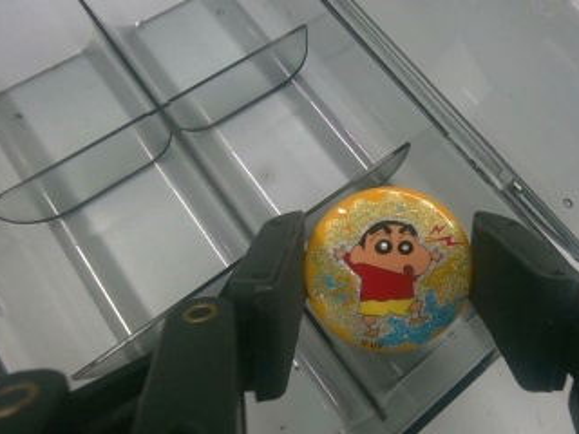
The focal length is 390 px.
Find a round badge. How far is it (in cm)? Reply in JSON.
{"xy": [389, 268], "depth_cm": 8.4}
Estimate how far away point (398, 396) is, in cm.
12.8
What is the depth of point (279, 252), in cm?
7.8
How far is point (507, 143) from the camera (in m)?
0.161
